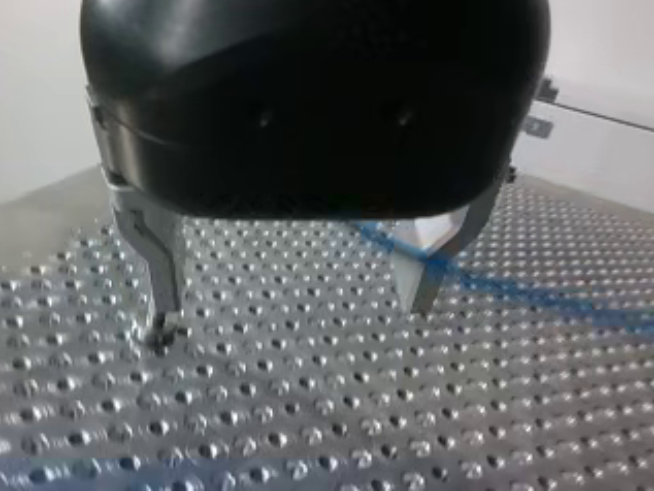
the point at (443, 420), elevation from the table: 0 mm.
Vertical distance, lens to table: 164 mm.
